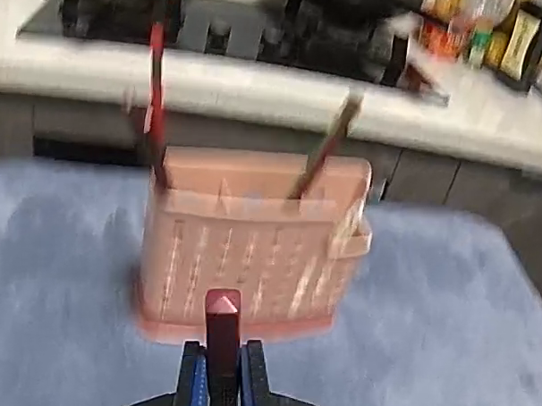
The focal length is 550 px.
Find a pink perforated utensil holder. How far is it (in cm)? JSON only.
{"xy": [223, 227], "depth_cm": 40.4}
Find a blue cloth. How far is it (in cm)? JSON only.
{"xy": [9, 365], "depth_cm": 41.2}
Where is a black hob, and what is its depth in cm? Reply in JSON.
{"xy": [382, 58], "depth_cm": 103.2}
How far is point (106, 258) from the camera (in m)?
0.54
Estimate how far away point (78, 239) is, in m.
0.55
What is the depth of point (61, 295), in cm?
48.4
